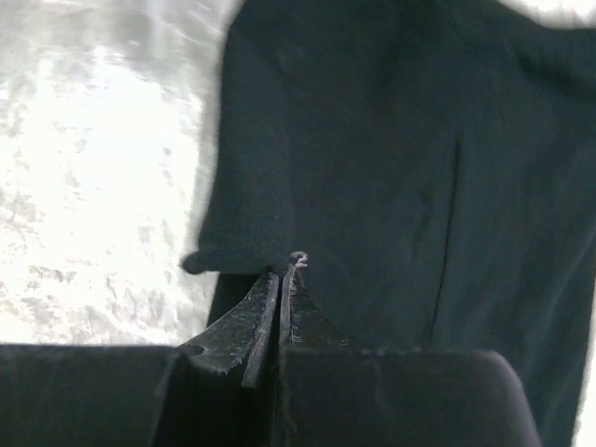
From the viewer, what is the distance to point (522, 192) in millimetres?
254

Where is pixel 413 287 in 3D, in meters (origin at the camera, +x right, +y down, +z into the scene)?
(0.069, 0.038, 0.239)

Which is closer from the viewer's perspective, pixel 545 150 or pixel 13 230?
pixel 13 230

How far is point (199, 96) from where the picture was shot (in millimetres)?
227

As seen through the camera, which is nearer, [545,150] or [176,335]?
[176,335]

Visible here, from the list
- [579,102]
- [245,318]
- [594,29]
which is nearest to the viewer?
[245,318]

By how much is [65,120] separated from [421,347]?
0.782 feet

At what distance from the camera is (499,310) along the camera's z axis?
0.251 m

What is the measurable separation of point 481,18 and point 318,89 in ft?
0.390

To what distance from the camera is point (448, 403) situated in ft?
0.101

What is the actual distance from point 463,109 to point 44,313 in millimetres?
265

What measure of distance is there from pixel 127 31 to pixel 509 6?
0.242 metres

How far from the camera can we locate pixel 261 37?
232mm

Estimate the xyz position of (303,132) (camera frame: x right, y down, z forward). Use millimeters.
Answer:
(3, -53, 235)

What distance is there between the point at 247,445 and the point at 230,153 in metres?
0.177

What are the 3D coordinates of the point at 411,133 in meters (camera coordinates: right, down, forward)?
(0.068, -0.054, 0.239)

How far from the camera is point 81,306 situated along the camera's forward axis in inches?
8.37

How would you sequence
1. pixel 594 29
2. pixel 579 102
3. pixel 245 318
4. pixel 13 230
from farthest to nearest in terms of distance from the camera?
1. pixel 594 29
2. pixel 579 102
3. pixel 13 230
4. pixel 245 318

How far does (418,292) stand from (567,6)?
224 mm

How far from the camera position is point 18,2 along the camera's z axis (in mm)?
210

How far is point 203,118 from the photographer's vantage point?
0.744 ft

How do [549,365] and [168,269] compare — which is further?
[549,365]

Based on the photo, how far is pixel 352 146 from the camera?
237mm
